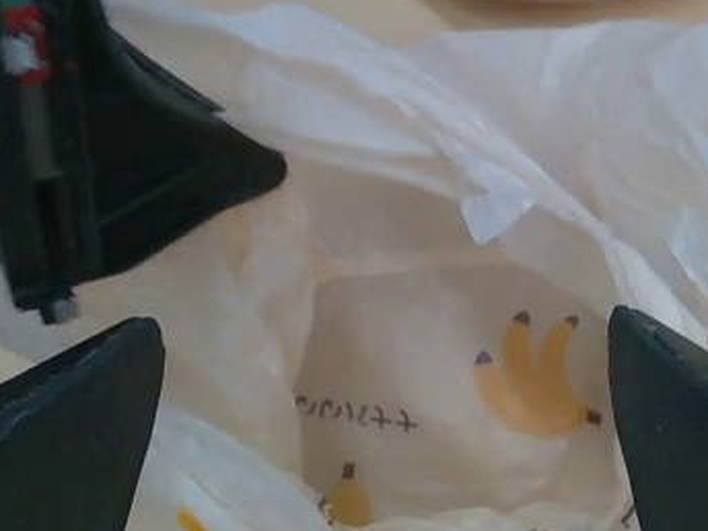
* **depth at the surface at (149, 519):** 40.6 centimetres
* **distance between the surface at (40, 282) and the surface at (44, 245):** 1.2 centimetres
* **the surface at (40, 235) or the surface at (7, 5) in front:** the surface at (7, 5)
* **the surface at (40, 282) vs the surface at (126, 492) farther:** the surface at (40, 282)
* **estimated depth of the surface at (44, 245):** 22.2 centimetres
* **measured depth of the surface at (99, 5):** 19.7 centimetres
